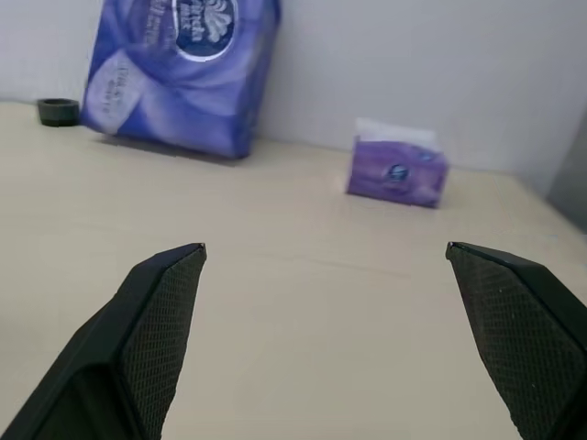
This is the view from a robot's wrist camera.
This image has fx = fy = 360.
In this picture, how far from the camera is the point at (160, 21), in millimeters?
Depth: 503 mm.
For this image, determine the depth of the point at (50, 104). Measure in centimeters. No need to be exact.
58 cm from the camera.
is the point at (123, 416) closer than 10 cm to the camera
yes
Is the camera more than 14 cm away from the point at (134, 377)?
no
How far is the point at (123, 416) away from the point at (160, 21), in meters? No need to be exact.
The distance is about 0.56 m.
